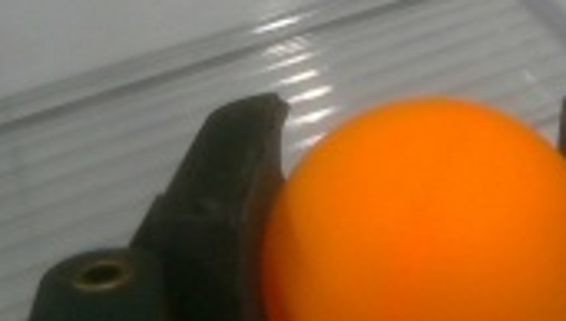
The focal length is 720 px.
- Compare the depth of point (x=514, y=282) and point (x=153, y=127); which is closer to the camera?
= point (x=514, y=282)
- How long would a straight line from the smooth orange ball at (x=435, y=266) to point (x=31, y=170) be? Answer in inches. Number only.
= 5.0
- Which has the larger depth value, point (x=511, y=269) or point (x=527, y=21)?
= point (x=527, y=21)
